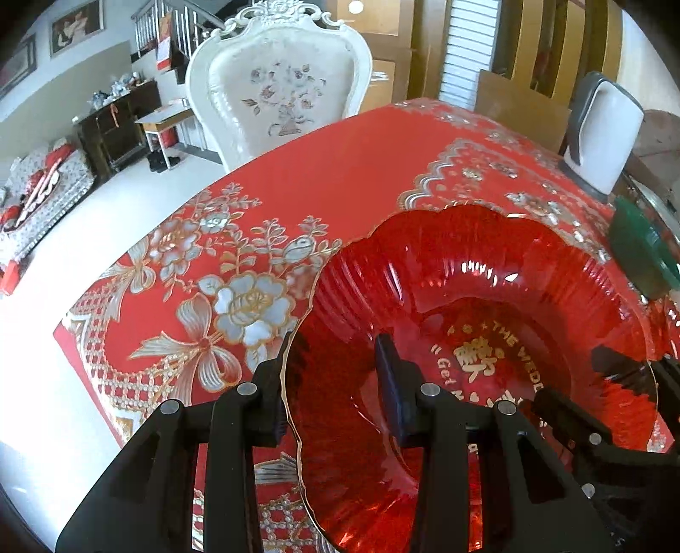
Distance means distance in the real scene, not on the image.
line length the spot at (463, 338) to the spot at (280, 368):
4.1 inches
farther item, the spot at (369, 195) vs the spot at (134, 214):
The spot at (134, 214)
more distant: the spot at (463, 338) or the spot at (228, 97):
The spot at (228, 97)
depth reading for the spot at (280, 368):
3.5 inches
